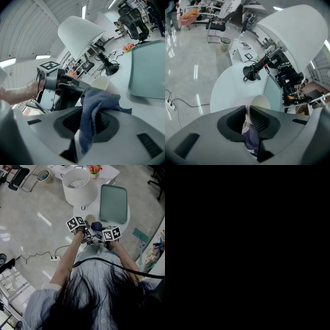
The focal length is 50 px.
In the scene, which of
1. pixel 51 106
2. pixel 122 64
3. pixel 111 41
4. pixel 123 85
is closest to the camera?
pixel 51 106

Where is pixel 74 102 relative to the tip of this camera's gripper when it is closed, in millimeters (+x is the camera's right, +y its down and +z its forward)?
(-26, 8, 34)

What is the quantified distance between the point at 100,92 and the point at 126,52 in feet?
2.11

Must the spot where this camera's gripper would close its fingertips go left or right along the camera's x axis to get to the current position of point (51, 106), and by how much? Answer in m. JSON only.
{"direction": "left", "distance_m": 0.066}

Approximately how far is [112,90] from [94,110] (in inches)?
3.80

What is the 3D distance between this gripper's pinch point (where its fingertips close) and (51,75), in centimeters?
10.3

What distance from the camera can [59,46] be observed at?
2.87 m

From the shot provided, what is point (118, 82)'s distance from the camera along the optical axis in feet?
0.62

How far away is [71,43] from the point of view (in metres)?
0.16

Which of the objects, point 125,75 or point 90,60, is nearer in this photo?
point 125,75

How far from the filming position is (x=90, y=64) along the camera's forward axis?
64.30 inches

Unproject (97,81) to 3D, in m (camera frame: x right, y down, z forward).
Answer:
(0.053, -0.004, 0.172)

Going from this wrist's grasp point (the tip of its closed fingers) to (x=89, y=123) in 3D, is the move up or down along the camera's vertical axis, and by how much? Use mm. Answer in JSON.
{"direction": "down", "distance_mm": 25}

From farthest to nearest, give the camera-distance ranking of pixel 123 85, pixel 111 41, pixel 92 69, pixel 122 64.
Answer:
pixel 111 41, pixel 92 69, pixel 122 64, pixel 123 85

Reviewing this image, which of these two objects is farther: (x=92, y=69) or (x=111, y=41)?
(x=111, y=41)

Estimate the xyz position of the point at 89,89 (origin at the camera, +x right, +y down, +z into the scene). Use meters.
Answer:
(0.018, 0.016, 0.117)

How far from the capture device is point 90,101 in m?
0.09

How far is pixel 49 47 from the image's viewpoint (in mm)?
2181

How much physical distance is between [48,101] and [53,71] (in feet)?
0.24

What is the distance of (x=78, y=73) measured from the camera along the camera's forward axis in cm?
378.0

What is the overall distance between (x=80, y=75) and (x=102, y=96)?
3673 millimetres

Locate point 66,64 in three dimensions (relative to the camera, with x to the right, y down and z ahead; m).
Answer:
(-1.247, -1.431, 3.658)

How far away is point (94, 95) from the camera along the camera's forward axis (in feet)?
0.33

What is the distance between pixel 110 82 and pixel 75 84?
10.2 cm

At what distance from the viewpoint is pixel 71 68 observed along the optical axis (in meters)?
3.68

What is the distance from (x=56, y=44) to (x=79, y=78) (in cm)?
280.7

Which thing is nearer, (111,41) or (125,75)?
(125,75)
